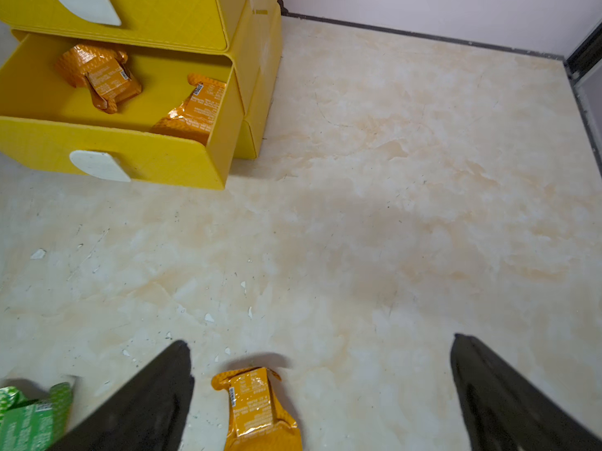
the orange foil-wrapped cookie at (90,65) from gripper fingertips: 0.349 m
EE-frame delta to the drawer at (32,125): Left: 0.209 m, up: 0.041 m, forward: 0.133 m
